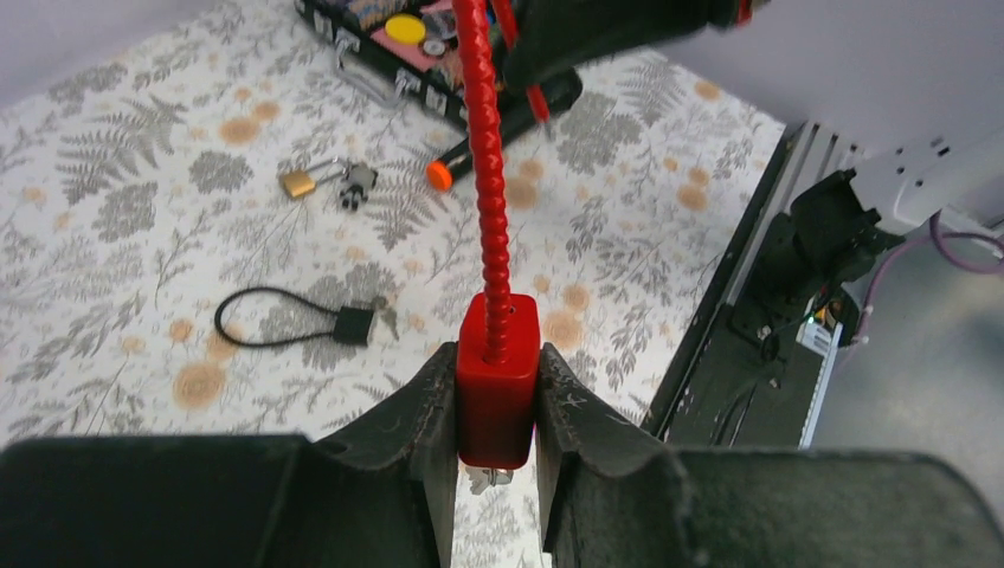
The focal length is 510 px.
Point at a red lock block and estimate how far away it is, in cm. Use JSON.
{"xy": [496, 387], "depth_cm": 10.8}
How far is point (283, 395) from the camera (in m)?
0.431
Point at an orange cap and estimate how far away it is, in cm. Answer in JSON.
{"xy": [437, 172], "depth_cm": 54.1}
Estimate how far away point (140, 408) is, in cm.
40.5
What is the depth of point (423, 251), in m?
0.523
